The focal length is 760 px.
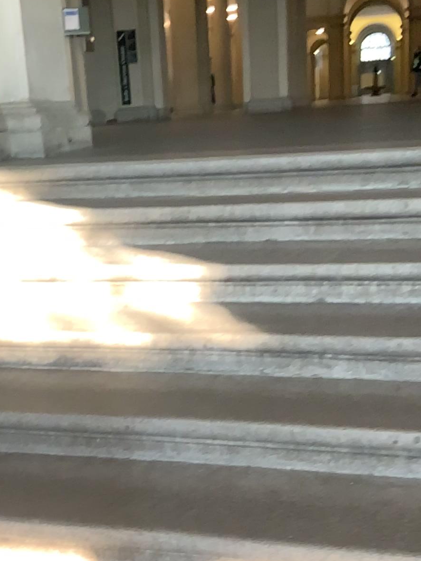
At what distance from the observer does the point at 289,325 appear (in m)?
2.33

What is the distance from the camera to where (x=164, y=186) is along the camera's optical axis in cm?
293

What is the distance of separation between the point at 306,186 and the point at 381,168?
11.2 inches

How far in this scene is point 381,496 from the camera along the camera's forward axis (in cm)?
186

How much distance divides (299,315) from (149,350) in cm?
47

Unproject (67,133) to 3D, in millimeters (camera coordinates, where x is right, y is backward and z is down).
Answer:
(-763, -4031, -788)

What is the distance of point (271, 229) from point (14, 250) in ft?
3.12

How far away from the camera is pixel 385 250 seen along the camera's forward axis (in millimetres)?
2531

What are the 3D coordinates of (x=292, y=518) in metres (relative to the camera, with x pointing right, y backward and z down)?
(0.19, -1.77, 0.55)

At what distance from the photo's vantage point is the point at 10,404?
2213 mm

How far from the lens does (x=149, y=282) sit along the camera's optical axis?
2.56 meters

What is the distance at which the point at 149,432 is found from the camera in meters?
2.06

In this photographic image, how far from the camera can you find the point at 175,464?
2030 millimetres

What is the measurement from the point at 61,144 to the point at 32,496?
244 centimetres

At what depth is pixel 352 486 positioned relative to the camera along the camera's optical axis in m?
1.91

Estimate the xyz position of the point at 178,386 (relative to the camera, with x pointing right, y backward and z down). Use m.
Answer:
(-0.09, -2.20, 0.31)
